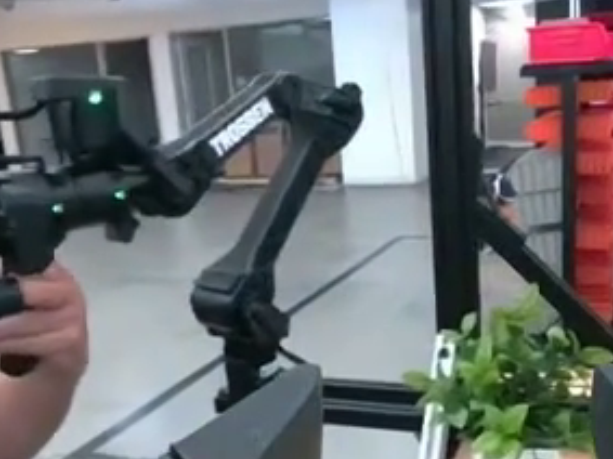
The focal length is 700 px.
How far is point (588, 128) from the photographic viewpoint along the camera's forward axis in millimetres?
2391

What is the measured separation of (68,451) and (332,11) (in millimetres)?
3950

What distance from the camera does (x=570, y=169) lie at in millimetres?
2437

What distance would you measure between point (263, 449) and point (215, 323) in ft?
2.25

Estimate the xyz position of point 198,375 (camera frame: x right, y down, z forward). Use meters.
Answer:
(-0.454, 0.628, 3.026)

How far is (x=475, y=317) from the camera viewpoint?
1.864ft

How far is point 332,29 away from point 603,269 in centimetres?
354.1

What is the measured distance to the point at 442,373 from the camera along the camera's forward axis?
56.1cm

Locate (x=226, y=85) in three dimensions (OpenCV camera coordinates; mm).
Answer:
(-597, -1101, 5563)

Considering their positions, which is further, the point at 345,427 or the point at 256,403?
the point at 345,427

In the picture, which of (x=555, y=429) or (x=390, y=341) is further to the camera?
(x=390, y=341)

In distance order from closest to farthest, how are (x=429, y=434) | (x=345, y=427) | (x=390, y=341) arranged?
1. (x=429, y=434)
2. (x=345, y=427)
3. (x=390, y=341)

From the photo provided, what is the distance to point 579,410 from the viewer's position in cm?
50.4

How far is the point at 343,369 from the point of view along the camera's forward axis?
9.370 ft

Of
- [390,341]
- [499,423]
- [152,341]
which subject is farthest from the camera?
[152,341]

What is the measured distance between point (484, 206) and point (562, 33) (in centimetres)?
196.7

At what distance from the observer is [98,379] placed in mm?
3095

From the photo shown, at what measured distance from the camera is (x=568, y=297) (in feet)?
1.99

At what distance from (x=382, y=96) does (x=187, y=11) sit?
159.4 centimetres

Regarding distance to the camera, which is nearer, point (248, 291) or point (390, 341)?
point (248, 291)

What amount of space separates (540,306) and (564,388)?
0.08 m

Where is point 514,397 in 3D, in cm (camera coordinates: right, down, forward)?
(15.6, 12.6, 50.3)

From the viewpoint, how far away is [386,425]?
697 mm
